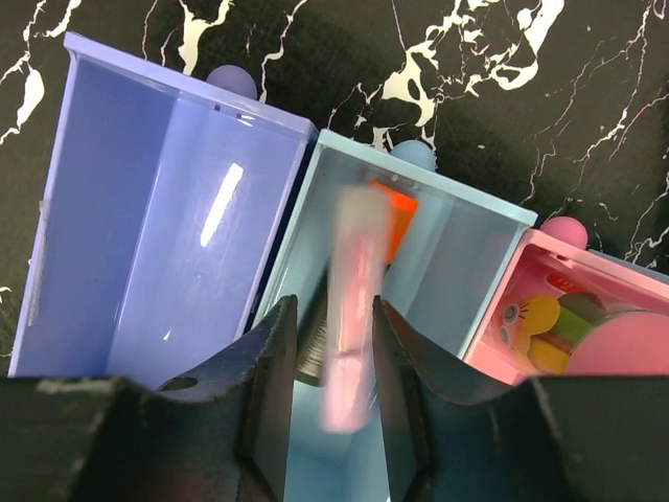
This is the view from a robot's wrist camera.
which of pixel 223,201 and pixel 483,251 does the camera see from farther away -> Pixel 223,201.
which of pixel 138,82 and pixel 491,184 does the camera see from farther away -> Pixel 491,184.
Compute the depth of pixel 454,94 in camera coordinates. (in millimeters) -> 194 mm.
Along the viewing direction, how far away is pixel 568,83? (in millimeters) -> 194 mm.
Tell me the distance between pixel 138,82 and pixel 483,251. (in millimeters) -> 143 mm.
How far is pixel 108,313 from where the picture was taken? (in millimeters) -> 196 mm.
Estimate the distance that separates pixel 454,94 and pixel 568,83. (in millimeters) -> 56 mm.
